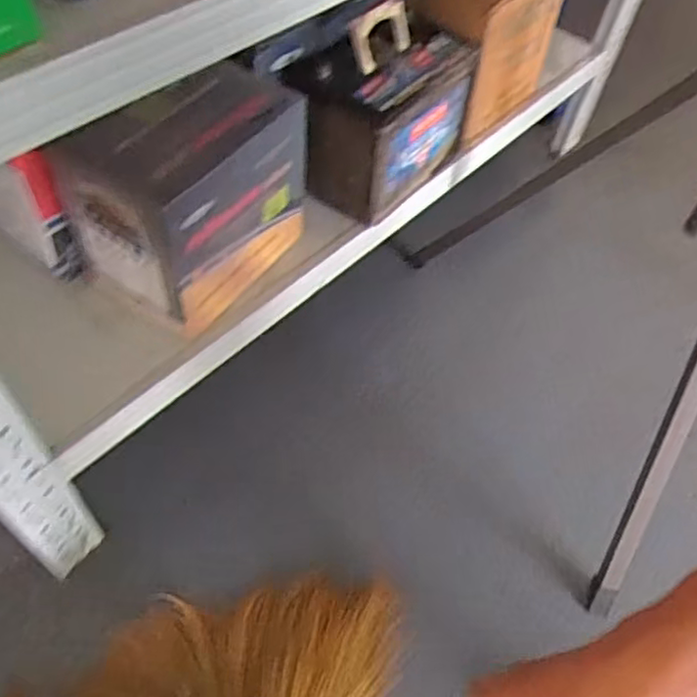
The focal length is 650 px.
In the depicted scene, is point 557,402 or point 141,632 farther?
point 557,402

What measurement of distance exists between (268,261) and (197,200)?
224 mm

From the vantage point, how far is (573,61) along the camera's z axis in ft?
4.82

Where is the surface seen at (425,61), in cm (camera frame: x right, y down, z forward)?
(11.7, -43.6, 99.0)

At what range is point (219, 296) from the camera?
902 mm

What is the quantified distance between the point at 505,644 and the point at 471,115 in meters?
0.86

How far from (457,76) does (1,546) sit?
97.8cm

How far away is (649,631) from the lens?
314 mm

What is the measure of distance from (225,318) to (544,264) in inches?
28.03

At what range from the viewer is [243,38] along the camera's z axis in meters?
0.60

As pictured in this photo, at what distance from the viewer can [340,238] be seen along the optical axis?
1043 mm

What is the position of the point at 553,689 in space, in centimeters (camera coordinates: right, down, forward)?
(10.5, 17.5, 33.4)

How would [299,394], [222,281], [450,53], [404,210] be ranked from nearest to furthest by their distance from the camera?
[222,281] → [450,53] → [404,210] → [299,394]

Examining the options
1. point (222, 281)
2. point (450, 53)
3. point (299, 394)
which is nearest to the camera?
point (222, 281)

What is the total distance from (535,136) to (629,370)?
0.58 meters

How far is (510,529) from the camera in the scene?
112.3cm

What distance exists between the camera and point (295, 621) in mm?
926

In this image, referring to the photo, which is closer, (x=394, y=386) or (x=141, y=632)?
(x=141, y=632)

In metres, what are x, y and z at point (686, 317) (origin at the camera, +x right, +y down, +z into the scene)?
(0.664, -0.061, 1.281)

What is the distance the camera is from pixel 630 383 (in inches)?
51.06

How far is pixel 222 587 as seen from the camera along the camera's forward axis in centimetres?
103.0

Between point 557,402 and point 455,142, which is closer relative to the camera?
point 455,142

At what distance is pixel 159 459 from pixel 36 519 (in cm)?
30.7
